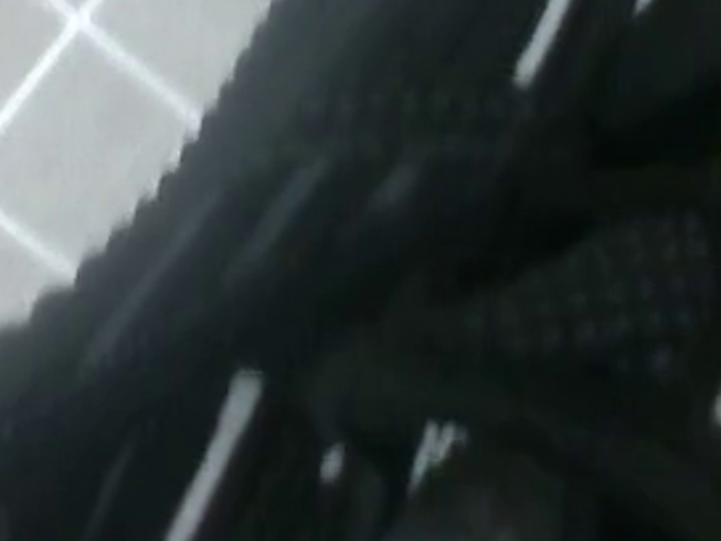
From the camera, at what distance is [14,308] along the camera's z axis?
35.3 cm

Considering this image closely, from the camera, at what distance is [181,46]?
0.371 metres

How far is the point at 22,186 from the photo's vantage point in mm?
353

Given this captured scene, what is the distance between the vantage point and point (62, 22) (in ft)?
1.171
